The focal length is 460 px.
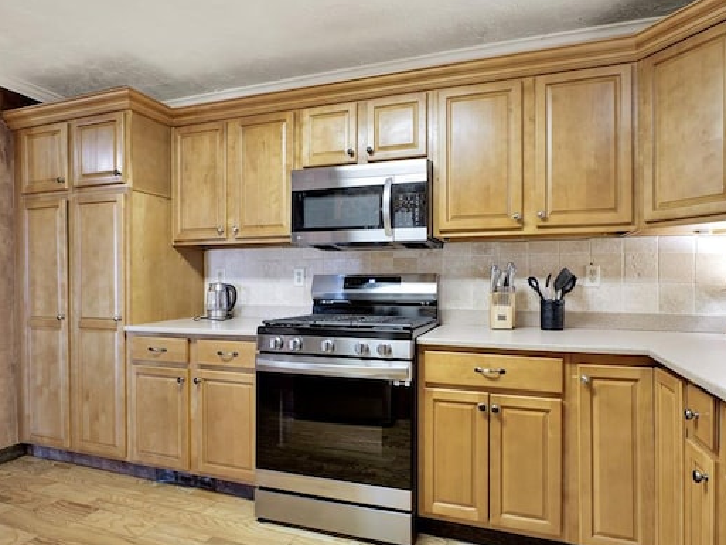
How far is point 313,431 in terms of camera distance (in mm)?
2183

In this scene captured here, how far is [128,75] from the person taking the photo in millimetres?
2898

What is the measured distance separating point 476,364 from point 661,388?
2.26ft

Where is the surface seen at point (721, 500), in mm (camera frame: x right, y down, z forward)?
(971, 617, 1193)

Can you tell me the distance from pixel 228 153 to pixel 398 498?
2.10 meters

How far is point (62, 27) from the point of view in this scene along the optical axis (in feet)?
7.71

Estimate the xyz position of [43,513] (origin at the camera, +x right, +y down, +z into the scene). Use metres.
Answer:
(-1.60, 1.21, 2.36)

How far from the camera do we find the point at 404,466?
2013 millimetres

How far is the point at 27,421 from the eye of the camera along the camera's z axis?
118 inches

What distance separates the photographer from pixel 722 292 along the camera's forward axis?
2131 mm

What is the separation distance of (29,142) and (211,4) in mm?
1694

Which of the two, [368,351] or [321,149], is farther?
[321,149]

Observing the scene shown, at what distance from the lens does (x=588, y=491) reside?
1.81 meters

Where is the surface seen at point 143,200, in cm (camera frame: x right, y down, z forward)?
(-129, -43, 276)

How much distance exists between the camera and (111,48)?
2.57m

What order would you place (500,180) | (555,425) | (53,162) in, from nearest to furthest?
(555,425) → (500,180) → (53,162)

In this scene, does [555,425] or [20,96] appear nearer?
[555,425]

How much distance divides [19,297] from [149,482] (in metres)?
1.47

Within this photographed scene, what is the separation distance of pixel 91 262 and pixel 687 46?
320cm

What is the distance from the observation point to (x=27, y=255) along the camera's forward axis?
2990 mm

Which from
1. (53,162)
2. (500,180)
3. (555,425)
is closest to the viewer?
(555,425)

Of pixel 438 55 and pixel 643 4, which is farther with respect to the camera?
pixel 438 55

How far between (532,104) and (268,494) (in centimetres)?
227
